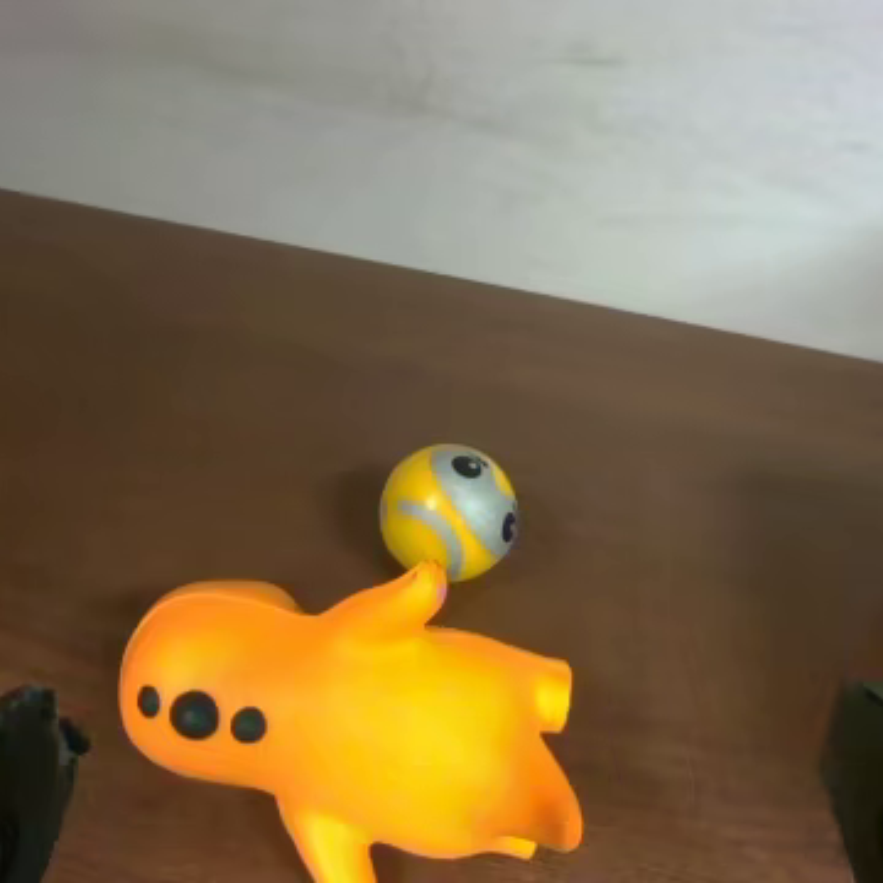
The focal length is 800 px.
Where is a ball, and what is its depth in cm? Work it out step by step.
Position in the image: (447, 501)
Opposite edges: (381, 512), (516, 512)
Span in the image = 516 - 381 = 135 px
Actual span ~ 5.4 cm
Distance from the camera = focal length * actual span / span in the image = 800 * 5.4 / 135 = 32.0 cm
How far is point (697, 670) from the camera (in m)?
0.319
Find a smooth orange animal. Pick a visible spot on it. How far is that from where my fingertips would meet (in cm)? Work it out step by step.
Where the fingertips would meet: pixel (447, 725), depth ~ 9.5 cm
Smooth orange animal: pixel (349, 710), depth ~ 21.4 cm
Forward = object depth - fingertip depth = 21.4 - 9.5 = 11.9 cm
Right of the fingertips ~ -2.8 cm
Down from the fingertips ~ 3.8 cm
Distance = sqrt(forward**2 + right**2 + down**2) = sqrt(11.9**2 + (-2.8)**2 + 3.8**2) = 12.8 cm
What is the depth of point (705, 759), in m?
0.285
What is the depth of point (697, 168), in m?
0.545
